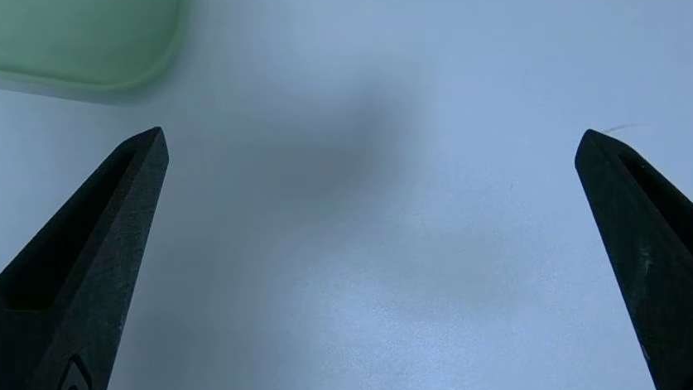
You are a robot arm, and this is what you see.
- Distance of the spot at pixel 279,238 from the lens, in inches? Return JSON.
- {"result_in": 9.4}
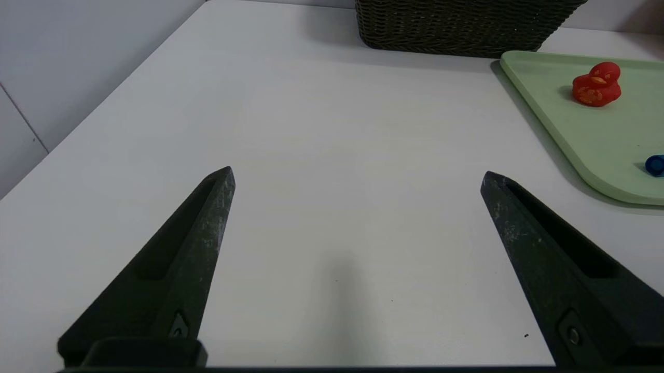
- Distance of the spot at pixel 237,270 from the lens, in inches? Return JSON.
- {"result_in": 7.7}
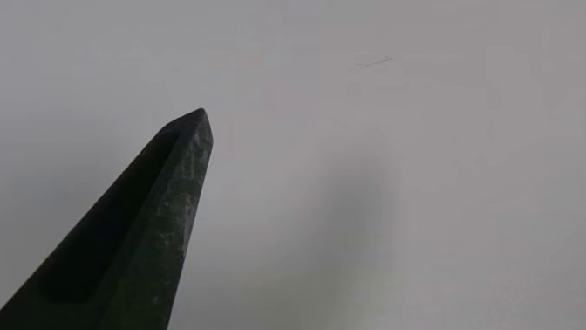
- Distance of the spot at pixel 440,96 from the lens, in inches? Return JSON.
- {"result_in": 9.6}
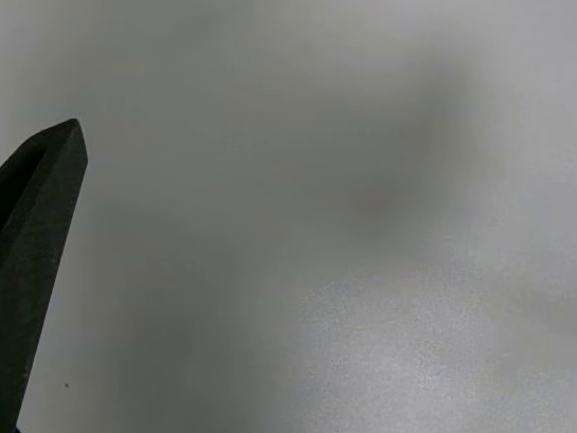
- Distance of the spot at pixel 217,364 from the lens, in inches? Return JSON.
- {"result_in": 8.0}
